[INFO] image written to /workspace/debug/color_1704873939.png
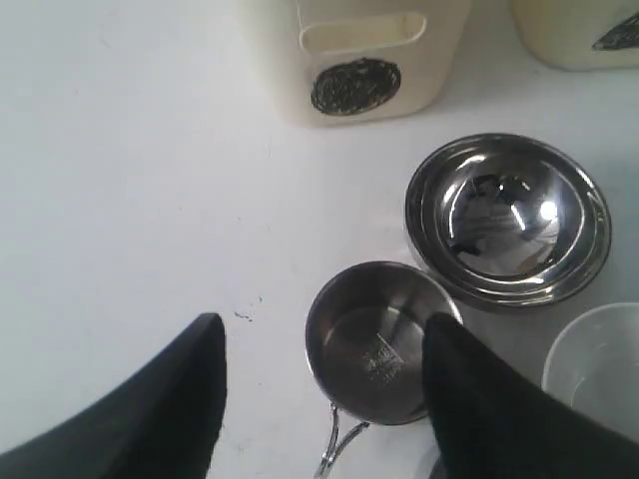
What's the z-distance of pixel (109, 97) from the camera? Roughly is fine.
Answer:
451 mm.
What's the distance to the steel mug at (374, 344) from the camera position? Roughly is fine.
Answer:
322 mm.
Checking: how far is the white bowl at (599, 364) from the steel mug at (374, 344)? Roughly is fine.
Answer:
138 mm.
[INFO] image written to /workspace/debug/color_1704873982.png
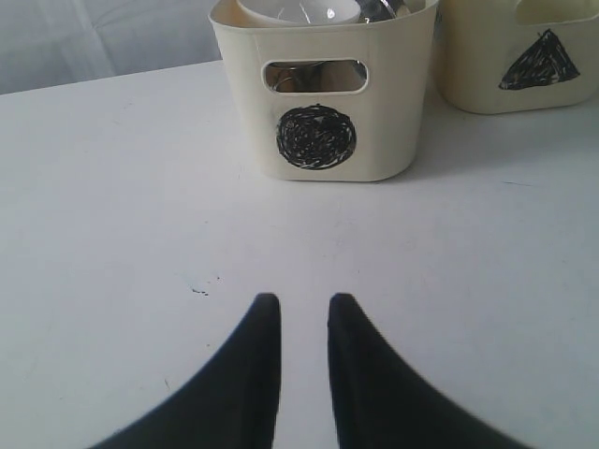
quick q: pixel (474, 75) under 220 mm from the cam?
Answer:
No.
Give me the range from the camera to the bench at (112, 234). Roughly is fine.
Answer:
399 mm.
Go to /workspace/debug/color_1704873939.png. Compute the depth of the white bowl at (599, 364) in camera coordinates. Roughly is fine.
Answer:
307 mm.
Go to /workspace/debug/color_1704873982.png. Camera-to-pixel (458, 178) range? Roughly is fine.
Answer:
415 mm.
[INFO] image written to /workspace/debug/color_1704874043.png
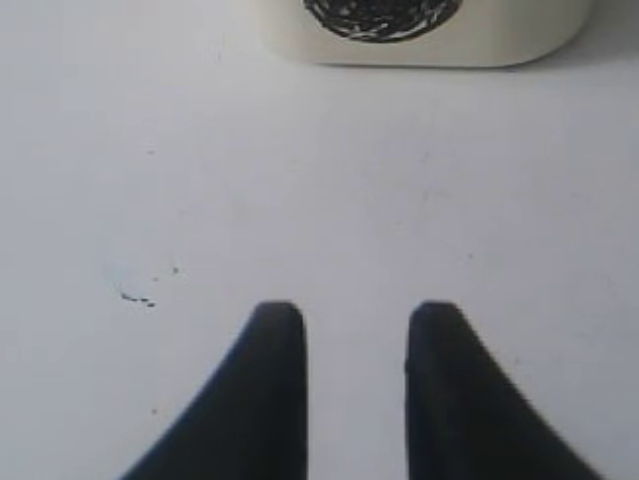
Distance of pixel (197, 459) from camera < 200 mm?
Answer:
Yes.
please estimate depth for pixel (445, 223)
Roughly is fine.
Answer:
368 mm.
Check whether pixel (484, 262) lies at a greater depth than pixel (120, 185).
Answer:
No.
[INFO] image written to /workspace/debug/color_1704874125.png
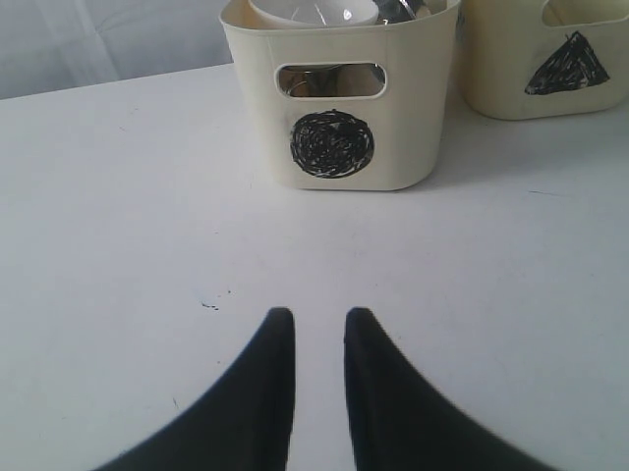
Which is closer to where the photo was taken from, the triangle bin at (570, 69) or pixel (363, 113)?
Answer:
Pixel (363, 113).
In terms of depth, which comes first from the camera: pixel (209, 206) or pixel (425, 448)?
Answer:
Pixel (425, 448).
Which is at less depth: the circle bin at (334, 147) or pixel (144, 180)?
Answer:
The circle bin at (334, 147).
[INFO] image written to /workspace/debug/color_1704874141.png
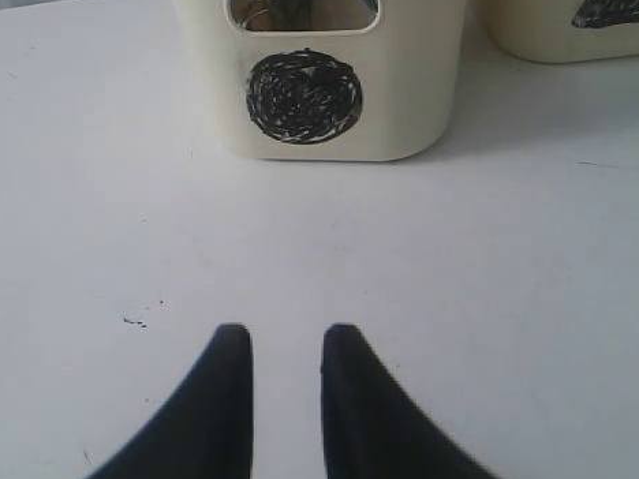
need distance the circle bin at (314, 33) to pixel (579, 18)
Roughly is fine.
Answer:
221 mm.
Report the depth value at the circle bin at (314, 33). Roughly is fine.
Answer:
360 mm.
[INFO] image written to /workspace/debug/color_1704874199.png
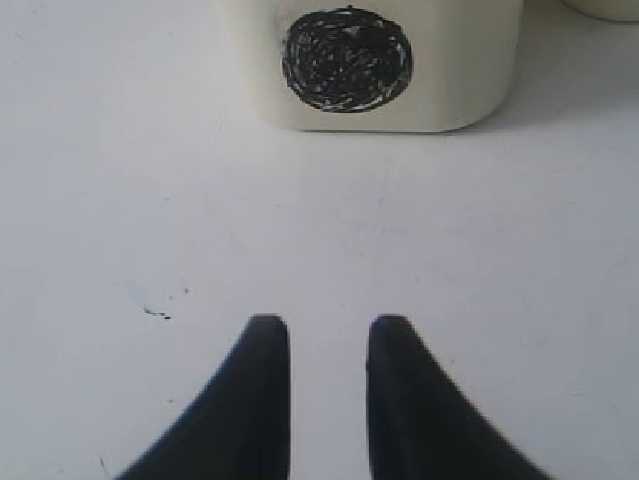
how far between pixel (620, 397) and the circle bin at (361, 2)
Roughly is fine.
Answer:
210 mm.
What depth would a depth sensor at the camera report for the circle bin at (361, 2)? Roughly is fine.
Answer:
361 mm.
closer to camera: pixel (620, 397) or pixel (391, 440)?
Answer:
Pixel (391, 440).
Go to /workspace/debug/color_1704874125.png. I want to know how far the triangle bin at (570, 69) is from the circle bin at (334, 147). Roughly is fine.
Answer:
245 mm.
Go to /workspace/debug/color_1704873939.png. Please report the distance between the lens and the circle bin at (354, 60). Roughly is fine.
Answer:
339 mm.
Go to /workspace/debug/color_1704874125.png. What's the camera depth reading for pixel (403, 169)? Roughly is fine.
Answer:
415 mm.
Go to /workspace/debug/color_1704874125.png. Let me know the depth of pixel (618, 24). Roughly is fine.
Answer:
425 mm.
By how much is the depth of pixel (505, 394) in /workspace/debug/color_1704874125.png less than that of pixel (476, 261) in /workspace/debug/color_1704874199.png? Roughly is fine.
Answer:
84 mm.
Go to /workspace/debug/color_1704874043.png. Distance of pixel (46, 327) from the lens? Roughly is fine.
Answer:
356 mm.
